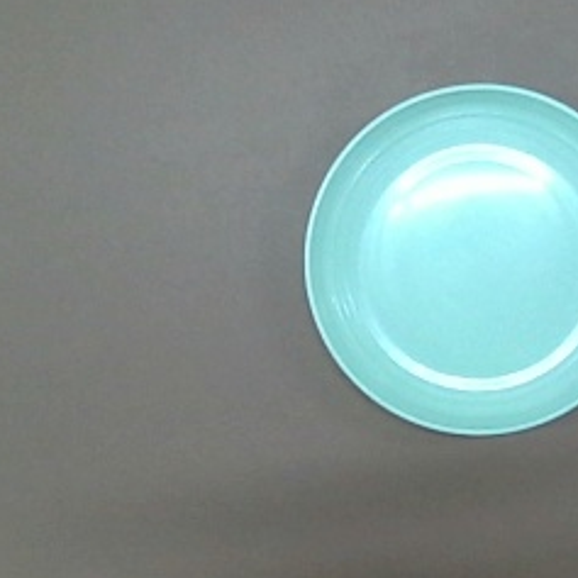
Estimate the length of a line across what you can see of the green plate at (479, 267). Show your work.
Actual size ≈ 19.5 cm
Edge pixels: (481, 86), (481, 432)
Size in pixels = 432 - 86 = 346 px
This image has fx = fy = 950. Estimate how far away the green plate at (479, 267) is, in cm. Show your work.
Depth = focal length × actual size / size in pixels = 950 × 19.5 / 346 = 53.5 cm
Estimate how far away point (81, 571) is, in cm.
57.3
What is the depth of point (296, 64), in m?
0.549
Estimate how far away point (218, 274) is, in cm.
55.9
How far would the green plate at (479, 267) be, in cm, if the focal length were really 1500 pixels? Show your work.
Depth = focal length × actual size / size in pixels = 1500 × 19.5 / 346 = 84.5 cm
